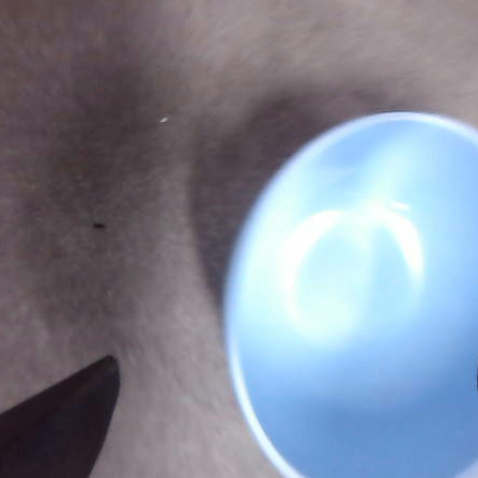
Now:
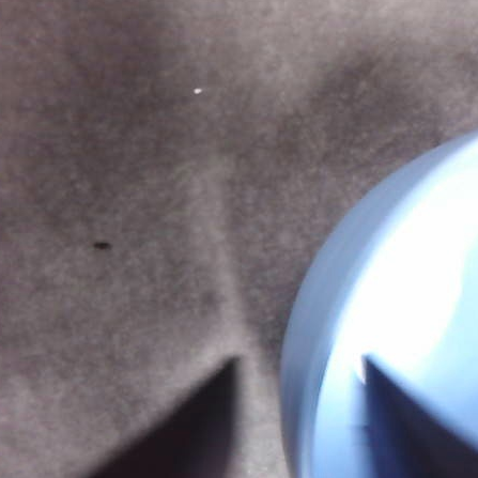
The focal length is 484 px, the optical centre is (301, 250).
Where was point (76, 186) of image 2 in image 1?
[81, 185]
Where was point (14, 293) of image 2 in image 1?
[38, 259]
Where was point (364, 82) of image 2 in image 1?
[284, 112]
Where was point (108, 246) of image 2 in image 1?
[103, 226]
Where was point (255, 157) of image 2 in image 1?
[207, 164]
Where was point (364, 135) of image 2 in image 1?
[287, 148]
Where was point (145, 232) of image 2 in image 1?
[130, 217]
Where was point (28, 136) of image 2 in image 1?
[49, 151]
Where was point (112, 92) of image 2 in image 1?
[106, 122]
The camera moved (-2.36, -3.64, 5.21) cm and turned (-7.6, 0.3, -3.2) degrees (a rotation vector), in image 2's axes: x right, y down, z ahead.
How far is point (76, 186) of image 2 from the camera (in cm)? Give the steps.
Match in image 1: (81, 185)
Lens distortion: small
With the camera's turn undone = (81, 185) rotated by (7.6, -0.3, 3.2) degrees = (77, 105)
Shift in y = 105 - 186 = -81 px
Pixels from centre = 105 - 250 = -145 px
Depth = (focal length · move down - pixels from centre · move ahead) / shift = (484 · (-3.64) - (-145) · 5.21) / (-81) = (-1761.76 - (-755.45)) / (-81) = -1006.31 / (-81) = 12.4 cm
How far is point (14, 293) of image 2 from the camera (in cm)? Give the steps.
Match in image 1: (38, 259)
Lens distortion: small
With the camera's turn undone = (38, 259) rotated by (7.6, -0.3, 3.2) degrees = (34, 180)
Shift in y = 180 - 293 = -113 px
Pixels from centre = 180 - 250 = -70 px
Depth = (focal length · move down - pixels from centre · move ahead) / shift = (484 · (-3.64) - (-70) · 5.21) / (-113) = (-1761.76 - (-364.7)) / (-113) = -1397.06 / (-113) = 12.4 cm
